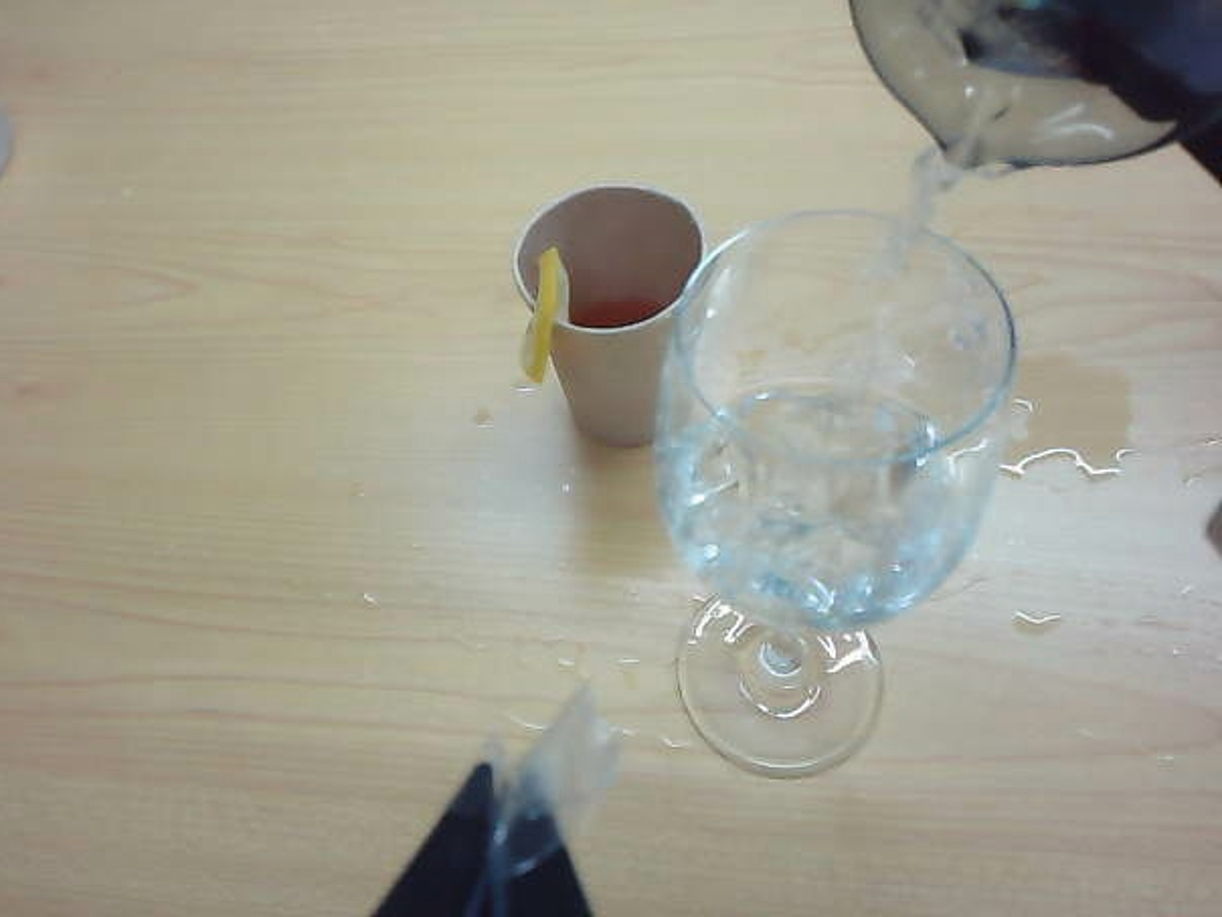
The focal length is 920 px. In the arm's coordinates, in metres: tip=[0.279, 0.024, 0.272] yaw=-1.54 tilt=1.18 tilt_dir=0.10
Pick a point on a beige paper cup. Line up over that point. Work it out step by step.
Beige paper cup: at (630, 243)
Where the gripper would land: below the picture
Offset right in the picture ≈ -0.001 m
Offset up in the picture ≈ 0.269 m
Picture right, in the arm's axes = (cos(yaw), sin(yaw)) = (cos(-1.54), sin(-1.54)) = (0.031, -1.000)
Picture up, in the arm's axes = (-sin(yaw), cos(yaw)) = (1.000, 0.031)
Move = offset right × picture right + offset up × picture up = -0.001 × (0.031, -1.000) + 0.269 × (1.000, 0.031) = (0.269, 0.009) m
Target = tip + move = (0.279, 0.024) + (0.269, 0.009) = (0.548, 0.033) m
Distance to move = √(0.269² + 0.009²) = 0.269 m
Lined up before the move (within 0.02 m)? 0.269 ≥ 0.02, so no
